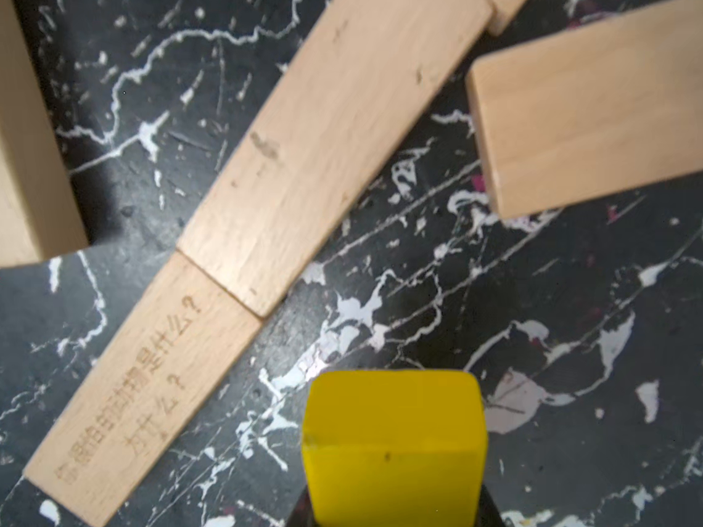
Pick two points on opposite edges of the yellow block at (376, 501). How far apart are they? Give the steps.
Actual size ≈ 2.9 cm
Endpoints: (311, 501), (477, 501)
Size in the image = 477 − 311 = 166 px
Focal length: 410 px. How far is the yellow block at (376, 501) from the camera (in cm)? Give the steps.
Distance from the camera = focal length × actual size ÷ size in the image = 410 × 2.9 ÷ 166 = 7.2 cm
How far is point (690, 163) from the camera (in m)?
0.082
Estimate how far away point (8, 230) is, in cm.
9.2
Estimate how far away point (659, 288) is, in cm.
10.1
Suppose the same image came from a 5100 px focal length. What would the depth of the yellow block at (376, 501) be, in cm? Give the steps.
Distance from the camera = focal length × actual size ÷ size in the image = 5100 × 2.9 ÷ 166 = 89.1 cm
